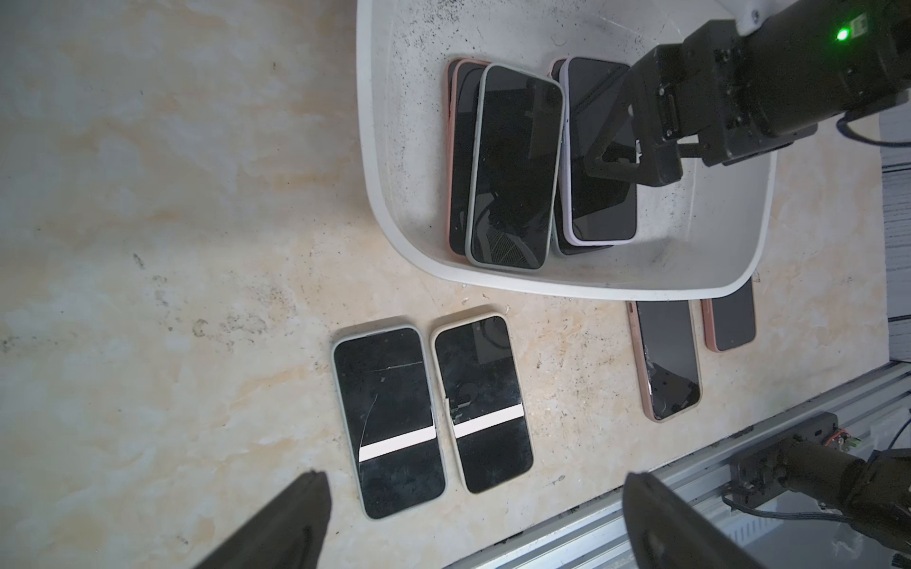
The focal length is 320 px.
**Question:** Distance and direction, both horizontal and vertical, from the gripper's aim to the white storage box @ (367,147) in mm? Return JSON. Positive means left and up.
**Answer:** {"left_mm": 57, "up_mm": 78}

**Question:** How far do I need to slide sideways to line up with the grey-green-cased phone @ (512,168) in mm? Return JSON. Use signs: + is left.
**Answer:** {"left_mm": -38}

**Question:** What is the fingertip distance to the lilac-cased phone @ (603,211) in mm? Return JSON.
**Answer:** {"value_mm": 253}

